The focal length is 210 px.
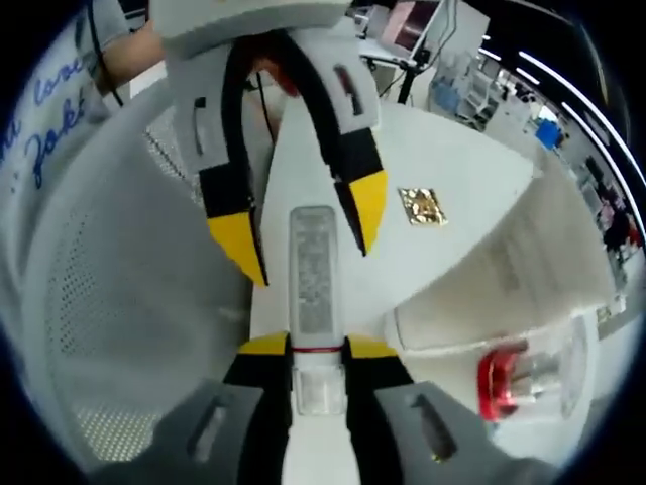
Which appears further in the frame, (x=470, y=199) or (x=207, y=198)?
(x=470, y=199)

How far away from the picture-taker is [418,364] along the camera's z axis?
11.6 cm

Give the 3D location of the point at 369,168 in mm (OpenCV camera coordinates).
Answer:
(22, -34, 92)

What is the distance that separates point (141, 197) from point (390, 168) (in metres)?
0.329

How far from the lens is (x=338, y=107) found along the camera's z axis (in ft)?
0.252

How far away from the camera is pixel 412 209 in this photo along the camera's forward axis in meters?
0.264

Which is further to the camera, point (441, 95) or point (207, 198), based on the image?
point (441, 95)

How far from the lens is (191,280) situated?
7.38 inches

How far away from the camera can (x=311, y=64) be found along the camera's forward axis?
0.067 meters

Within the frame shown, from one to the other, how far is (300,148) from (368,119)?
247 millimetres

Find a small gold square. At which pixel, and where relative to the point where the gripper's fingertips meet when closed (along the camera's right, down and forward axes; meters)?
(422, 204), offset (0.132, -0.107, 0.145)

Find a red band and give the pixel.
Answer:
(494, 383)

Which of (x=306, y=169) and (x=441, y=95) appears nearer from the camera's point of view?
(x=306, y=169)

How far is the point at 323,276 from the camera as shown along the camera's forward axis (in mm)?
111

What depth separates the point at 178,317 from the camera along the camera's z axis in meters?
0.165

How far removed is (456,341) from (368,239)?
77 mm

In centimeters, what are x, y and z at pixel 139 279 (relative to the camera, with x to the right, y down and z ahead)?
(-17.9, 3.8, 15.0)

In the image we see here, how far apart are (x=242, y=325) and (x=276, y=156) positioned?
0.233m

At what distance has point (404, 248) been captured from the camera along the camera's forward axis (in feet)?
0.763

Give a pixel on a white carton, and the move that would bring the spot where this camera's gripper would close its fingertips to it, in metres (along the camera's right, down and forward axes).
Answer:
(485,293), offset (0.064, -0.031, -0.054)

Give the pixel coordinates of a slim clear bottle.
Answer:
[314,268]

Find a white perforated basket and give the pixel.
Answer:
[121, 293]
